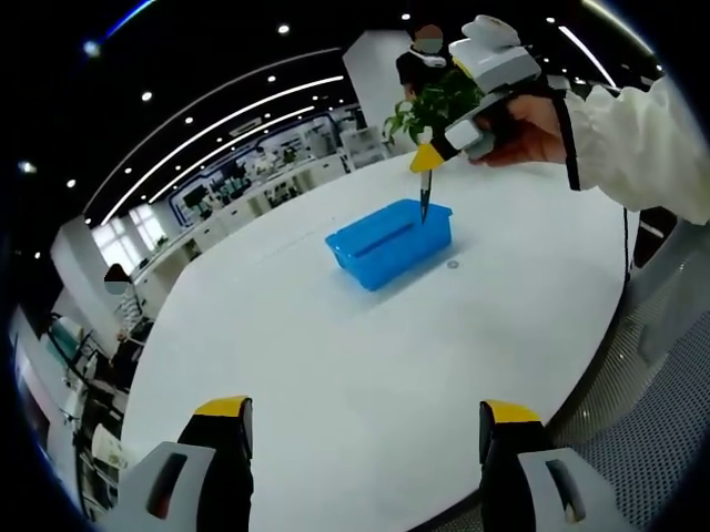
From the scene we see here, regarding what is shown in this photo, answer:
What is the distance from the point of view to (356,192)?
0.720 m

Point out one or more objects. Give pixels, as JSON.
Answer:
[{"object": "dark cuff", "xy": [570, 151]}, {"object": "white sleeve", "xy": [639, 126]}]

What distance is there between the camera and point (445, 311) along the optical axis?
246 millimetres

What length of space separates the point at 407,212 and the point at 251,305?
1.083 feet

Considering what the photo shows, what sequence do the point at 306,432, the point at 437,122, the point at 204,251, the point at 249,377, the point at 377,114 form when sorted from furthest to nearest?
the point at 377,114, the point at 204,251, the point at 437,122, the point at 249,377, the point at 306,432

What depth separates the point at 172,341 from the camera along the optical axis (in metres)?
0.390

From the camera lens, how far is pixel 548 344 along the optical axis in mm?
169

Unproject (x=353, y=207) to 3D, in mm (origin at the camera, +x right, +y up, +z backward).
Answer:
(-39, 212, -602)

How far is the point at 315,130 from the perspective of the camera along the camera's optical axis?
15.046ft

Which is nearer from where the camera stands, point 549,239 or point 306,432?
point 306,432

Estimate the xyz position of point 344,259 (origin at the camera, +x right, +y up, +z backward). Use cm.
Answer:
(-3.1, 3.6, -31.0)

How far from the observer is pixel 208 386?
26.0 cm

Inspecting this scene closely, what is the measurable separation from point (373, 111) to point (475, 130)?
3.555m

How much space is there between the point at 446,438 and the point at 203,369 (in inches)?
13.95

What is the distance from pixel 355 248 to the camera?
0.386 meters

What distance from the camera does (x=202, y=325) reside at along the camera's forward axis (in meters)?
0.394

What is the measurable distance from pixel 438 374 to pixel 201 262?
3.217ft

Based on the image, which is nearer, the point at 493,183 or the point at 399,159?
the point at 493,183
